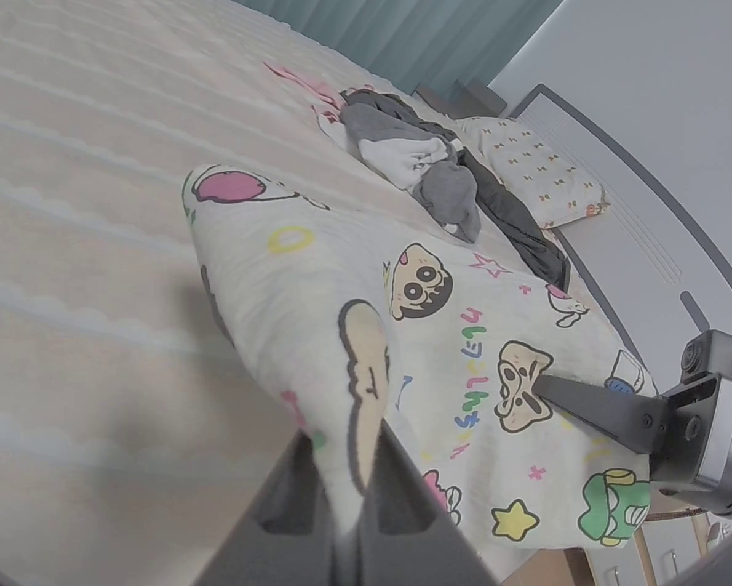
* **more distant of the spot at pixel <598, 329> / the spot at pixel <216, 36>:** spot at pixel <216, 36>
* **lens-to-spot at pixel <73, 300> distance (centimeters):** 15.3
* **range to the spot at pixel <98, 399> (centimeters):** 13.9
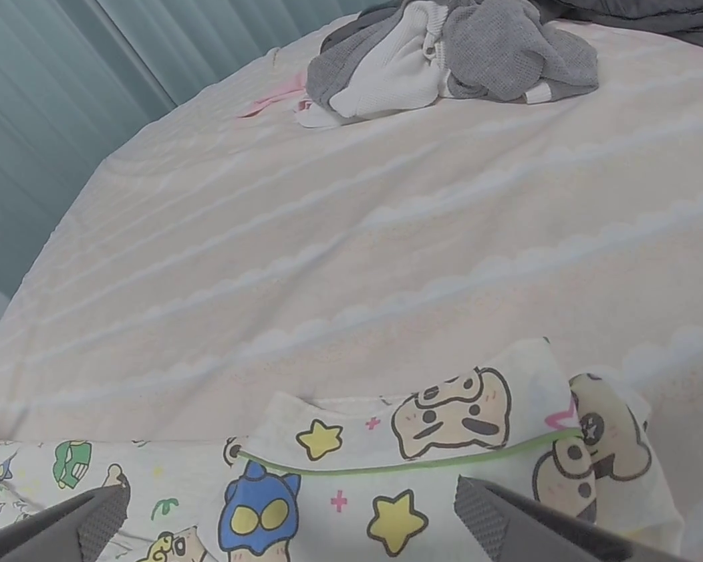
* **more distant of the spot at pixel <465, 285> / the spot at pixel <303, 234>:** spot at pixel <303, 234>
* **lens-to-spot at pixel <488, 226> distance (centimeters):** 22.3
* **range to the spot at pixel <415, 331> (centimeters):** 19.3
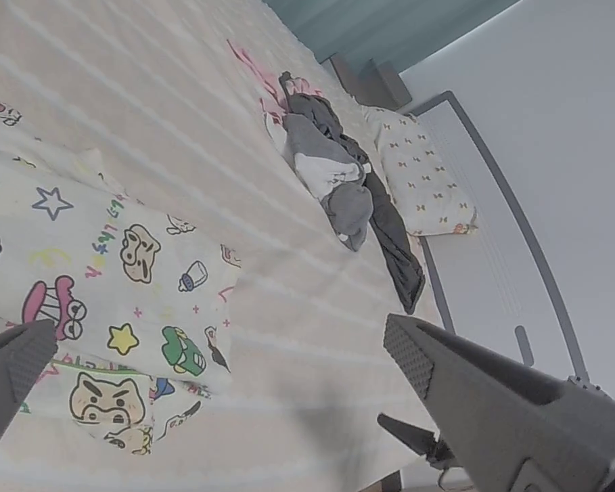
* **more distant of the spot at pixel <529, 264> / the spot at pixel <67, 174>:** spot at pixel <529, 264>
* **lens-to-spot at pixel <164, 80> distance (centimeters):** 42.9
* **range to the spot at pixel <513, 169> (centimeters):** 150.2
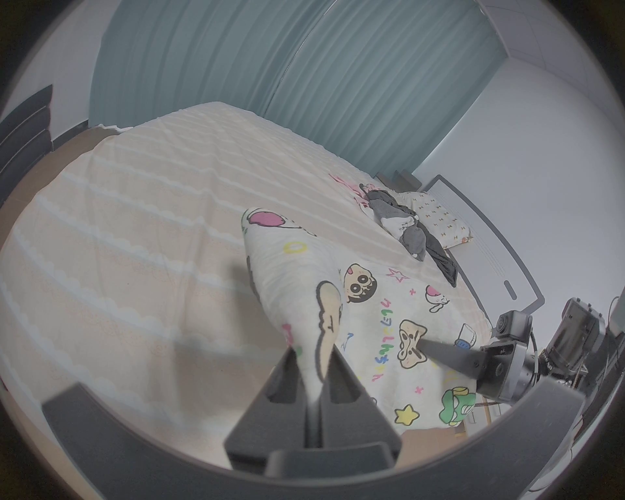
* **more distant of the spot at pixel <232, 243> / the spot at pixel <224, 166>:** spot at pixel <224, 166>
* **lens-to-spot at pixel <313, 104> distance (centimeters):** 106.7
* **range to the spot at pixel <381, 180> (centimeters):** 172.9
